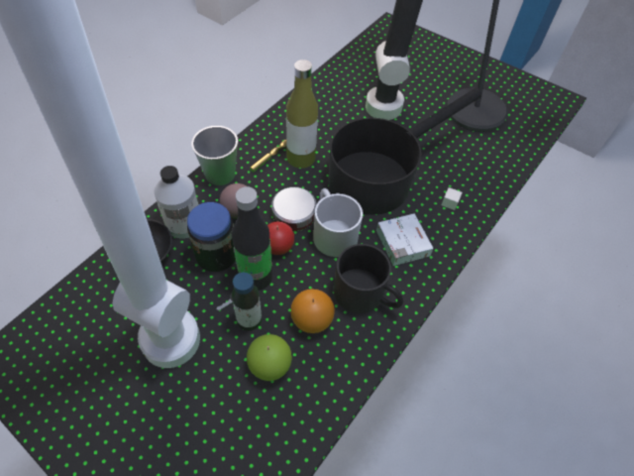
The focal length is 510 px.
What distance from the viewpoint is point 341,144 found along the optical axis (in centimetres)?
102.6

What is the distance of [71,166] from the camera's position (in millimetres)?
459

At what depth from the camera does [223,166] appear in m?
0.96

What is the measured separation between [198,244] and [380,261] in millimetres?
307

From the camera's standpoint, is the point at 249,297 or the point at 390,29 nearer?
the point at 249,297

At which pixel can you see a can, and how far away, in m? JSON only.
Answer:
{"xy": [294, 208], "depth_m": 0.950}

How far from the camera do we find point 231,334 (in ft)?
2.76

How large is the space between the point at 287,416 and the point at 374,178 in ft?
1.64

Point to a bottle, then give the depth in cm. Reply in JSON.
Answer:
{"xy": [175, 200], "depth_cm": 85.8}

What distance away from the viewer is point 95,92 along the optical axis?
0.41 meters

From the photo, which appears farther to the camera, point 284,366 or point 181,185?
point 181,185

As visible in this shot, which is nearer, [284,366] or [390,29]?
[284,366]

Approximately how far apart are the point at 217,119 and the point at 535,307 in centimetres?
160.8

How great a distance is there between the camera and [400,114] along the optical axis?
45.43 inches

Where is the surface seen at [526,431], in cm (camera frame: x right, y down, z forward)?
(67.1, 62.3, 168.1)

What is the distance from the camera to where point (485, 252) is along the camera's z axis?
2063 millimetres

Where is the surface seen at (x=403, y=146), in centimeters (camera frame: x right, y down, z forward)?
(17.1, -18.2, 102.3)

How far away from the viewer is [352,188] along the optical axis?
944 mm

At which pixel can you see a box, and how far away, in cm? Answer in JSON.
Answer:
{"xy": [404, 239], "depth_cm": 93.1}

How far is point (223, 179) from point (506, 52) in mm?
2153

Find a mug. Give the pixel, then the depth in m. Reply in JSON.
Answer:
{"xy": [364, 274], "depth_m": 0.914}
